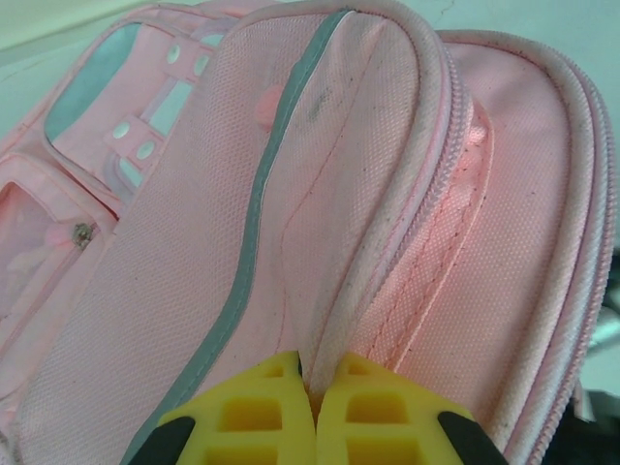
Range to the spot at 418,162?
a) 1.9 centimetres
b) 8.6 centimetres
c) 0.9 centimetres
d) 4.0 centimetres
b) 8.6 centimetres
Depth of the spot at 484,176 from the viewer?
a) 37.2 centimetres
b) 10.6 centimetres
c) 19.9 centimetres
b) 10.6 centimetres
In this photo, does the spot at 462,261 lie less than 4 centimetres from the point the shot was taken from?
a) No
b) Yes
a) No
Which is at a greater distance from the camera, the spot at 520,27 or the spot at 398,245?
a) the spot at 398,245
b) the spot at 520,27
b) the spot at 520,27
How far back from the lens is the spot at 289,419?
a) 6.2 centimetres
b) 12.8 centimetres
a) 6.2 centimetres
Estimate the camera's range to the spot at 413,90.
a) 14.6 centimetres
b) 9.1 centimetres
b) 9.1 centimetres
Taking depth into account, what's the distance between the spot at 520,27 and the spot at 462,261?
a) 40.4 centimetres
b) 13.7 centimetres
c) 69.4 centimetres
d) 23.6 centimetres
a) 40.4 centimetres
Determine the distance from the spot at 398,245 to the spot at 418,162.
1.9 centimetres
